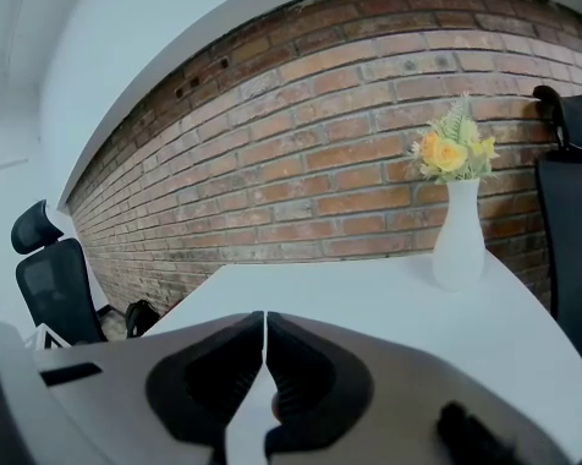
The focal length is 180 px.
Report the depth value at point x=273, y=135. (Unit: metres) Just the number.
0.444
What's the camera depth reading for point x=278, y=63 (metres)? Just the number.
0.367
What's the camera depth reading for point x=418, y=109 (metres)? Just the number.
0.335
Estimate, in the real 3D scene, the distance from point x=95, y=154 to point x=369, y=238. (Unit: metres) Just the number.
1.491
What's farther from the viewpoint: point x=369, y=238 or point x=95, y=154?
point x=95, y=154
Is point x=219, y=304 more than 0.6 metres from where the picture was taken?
No.
